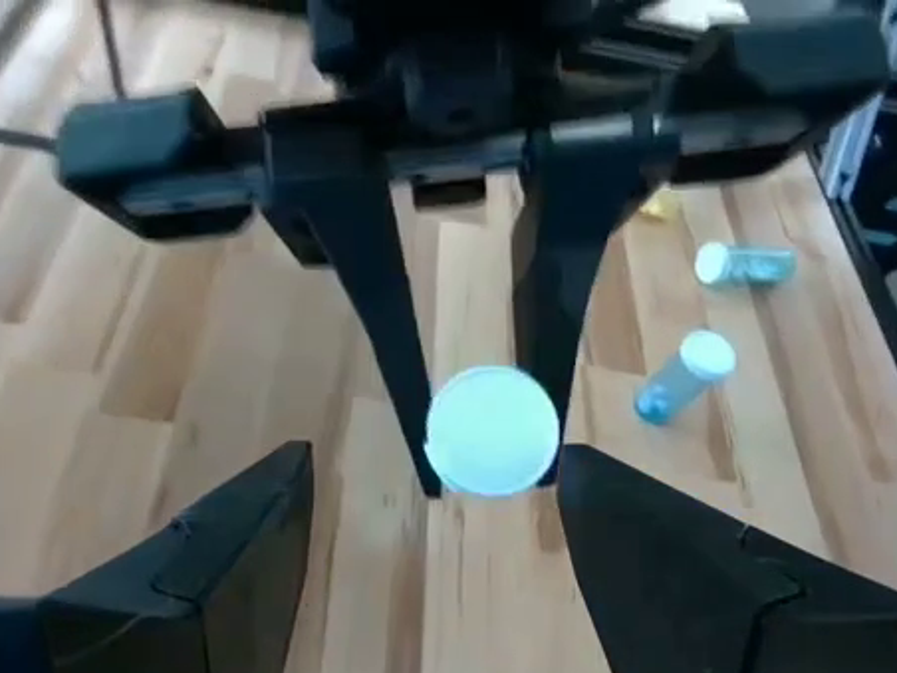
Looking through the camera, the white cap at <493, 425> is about 13.1 cm away.
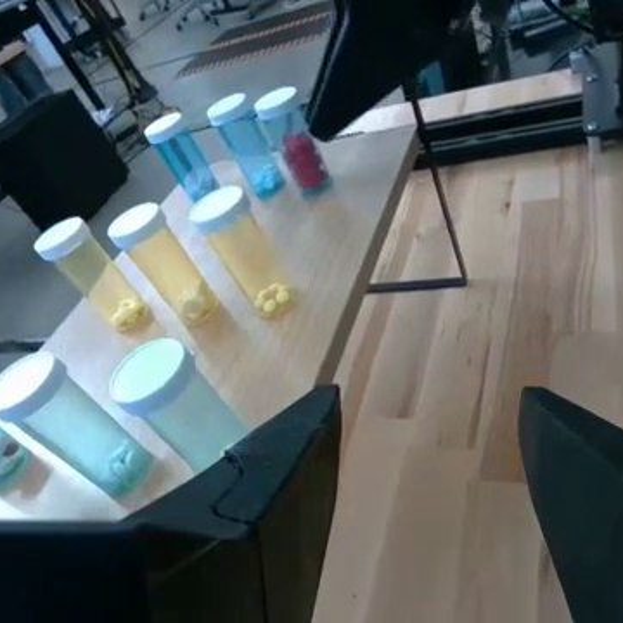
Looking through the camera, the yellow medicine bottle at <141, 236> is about 25.5 cm away.
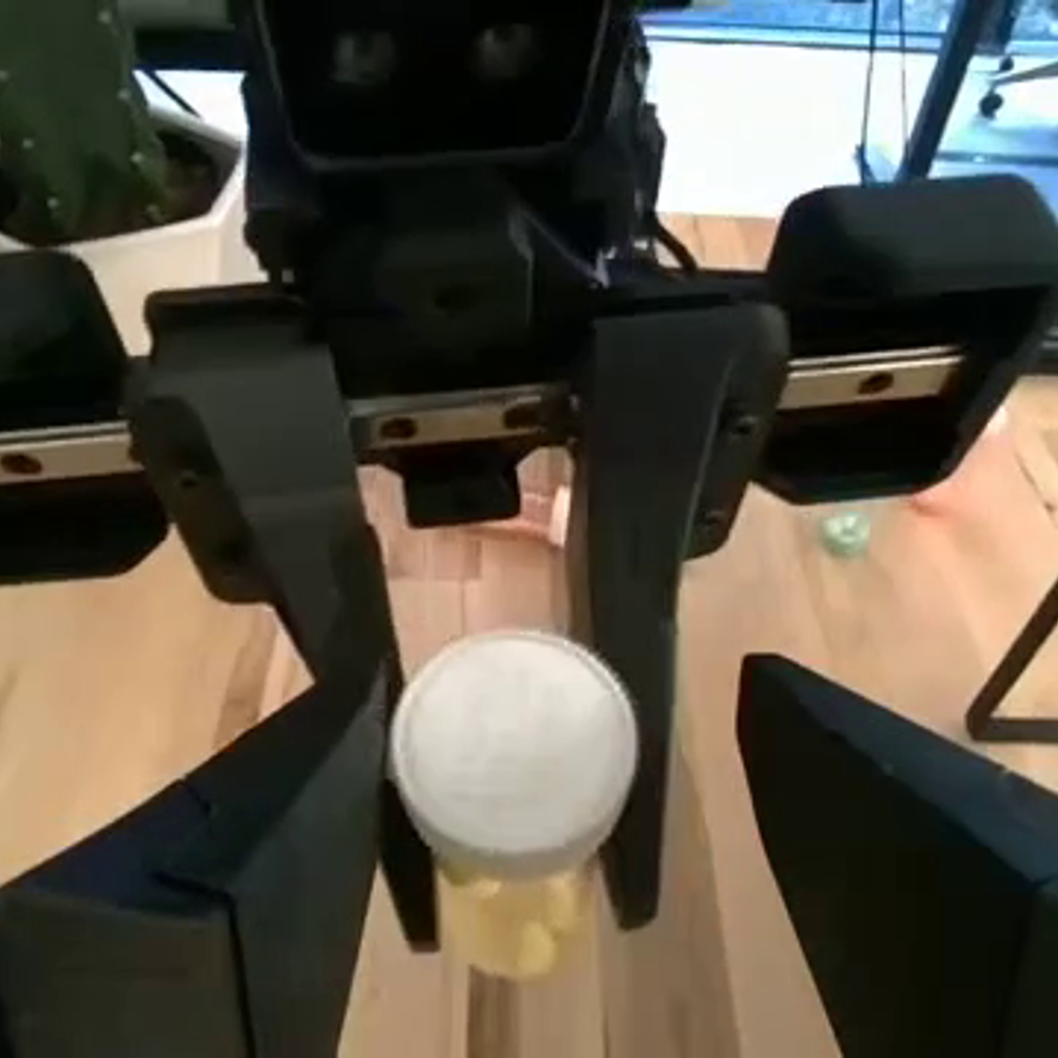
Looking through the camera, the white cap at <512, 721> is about 10.0 cm away.
